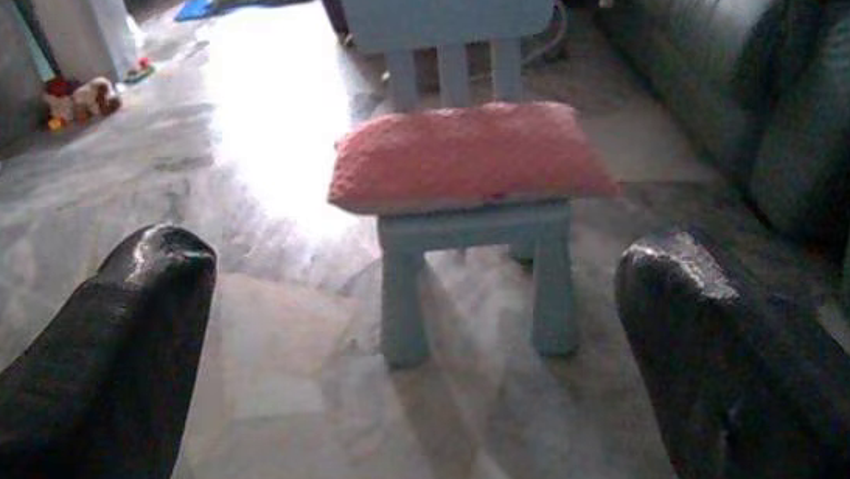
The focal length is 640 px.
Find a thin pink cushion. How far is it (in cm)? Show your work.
Location: (498, 153)
Edge pixels: (335, 169), (590, 145)
Span in the image = √((590 − 335)² + (169 − 145)²) = 256 px
Physical span ≈ 38.3 cm
Depth = focal length × physical span ÷ span in the image = 640 × 38.3 ÷ 256 = 95.8 cm
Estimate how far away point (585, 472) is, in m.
0.91
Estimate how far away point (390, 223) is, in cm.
94.4
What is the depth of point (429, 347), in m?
1.12
